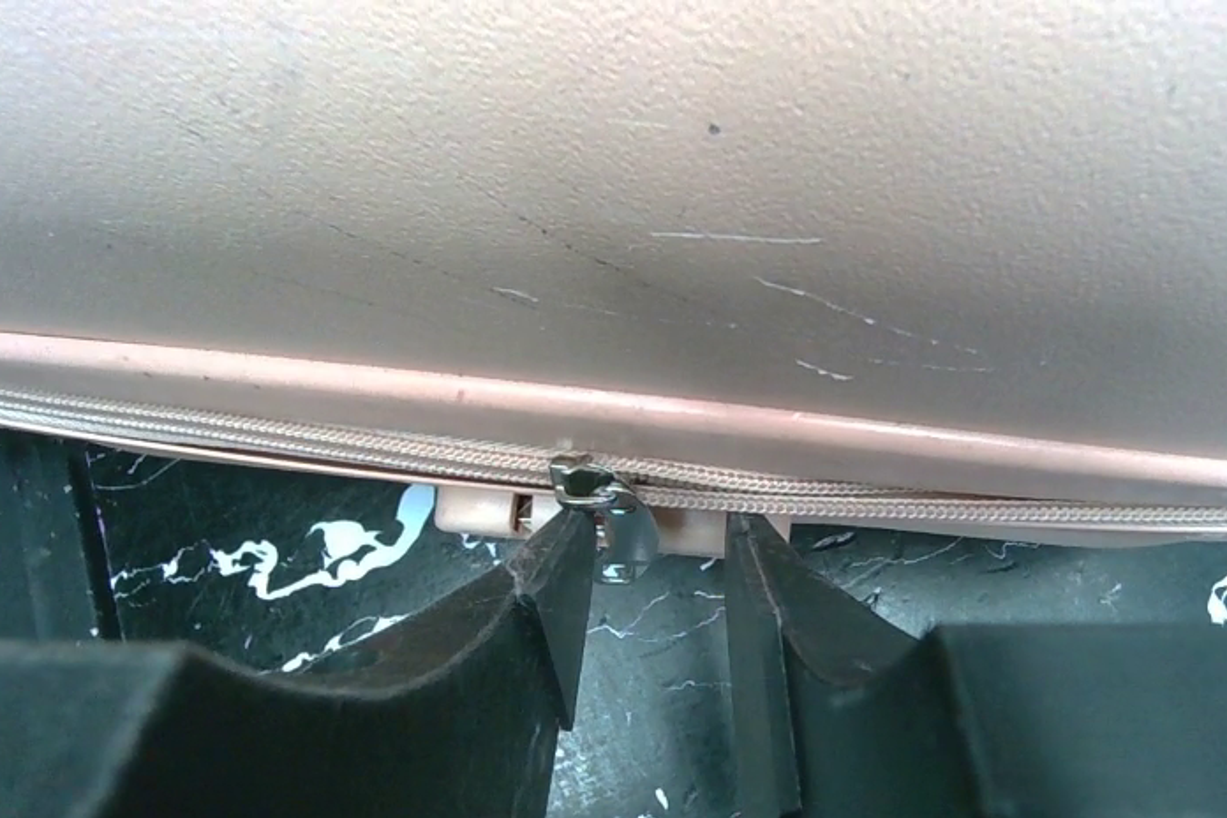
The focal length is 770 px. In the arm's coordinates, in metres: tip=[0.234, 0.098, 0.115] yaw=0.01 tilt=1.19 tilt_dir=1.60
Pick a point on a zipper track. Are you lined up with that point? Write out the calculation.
Zipper track: at (399, 457)
Going straight down, the gripper lands at: (653, 521)
Error right in the image: about -0.043 m
Error up in the image: about 0.007 m
Image right, in the arm's axes = (cos(yaw), sin(yaw)) = (cos(0.01), sin(0.01)) = (1.000, 0.010)
Image up, in the arm's axes = (-sin(yaw), cos(yaw)) = (-0.010, 1.000)
Move = error right * image right + error up * image up = -0.043 * (1.000, 0.010) + 0.007 * (-0.010, 1.000) = (-0.043, 0.007) m
New position = tip + move = (0.234, 0.098) + (-0.043, 0.007) = (0.191, 0.105) m
Distance to move = sqrt((-0.043)^2 + 0.007^2) = 0.044 m
Lined up (within 0.02 m)? 0.044 >= 0.02, so no
